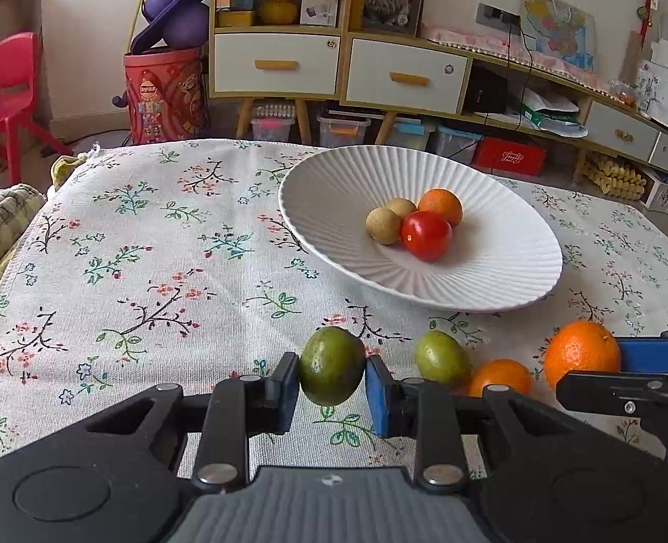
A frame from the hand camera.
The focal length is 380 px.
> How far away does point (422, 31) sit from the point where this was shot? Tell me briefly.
Around 1.09 m.
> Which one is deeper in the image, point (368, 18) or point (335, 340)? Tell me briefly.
Point (368, 18) is the farther one.
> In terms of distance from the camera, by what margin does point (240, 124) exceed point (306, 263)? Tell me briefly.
Point (240, 124) is farther by 0.84 m.
